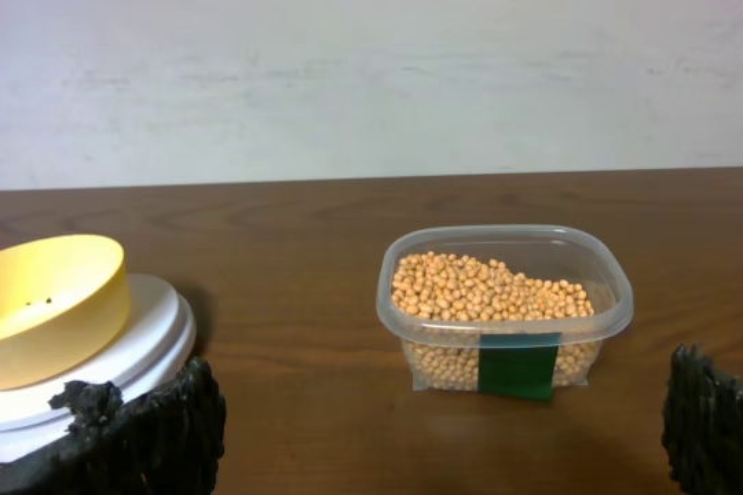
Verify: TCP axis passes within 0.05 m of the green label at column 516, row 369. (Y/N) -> N.
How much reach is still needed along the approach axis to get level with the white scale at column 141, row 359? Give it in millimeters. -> 154
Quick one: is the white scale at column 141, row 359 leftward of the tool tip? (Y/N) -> Y.
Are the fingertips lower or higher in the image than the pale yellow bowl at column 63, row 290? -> Lower.
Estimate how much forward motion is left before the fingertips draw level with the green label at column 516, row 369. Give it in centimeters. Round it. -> 14
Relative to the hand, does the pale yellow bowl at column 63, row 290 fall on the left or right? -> left
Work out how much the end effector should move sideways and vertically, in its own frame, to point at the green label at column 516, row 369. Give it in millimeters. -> 48 right, then 108 down
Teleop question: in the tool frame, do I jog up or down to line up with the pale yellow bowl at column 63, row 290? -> down
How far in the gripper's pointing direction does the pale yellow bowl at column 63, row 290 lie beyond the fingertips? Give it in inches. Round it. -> 8
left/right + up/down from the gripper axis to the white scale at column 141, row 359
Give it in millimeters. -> 189 left, then 113 down
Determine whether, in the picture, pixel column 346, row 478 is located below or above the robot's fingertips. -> Below.
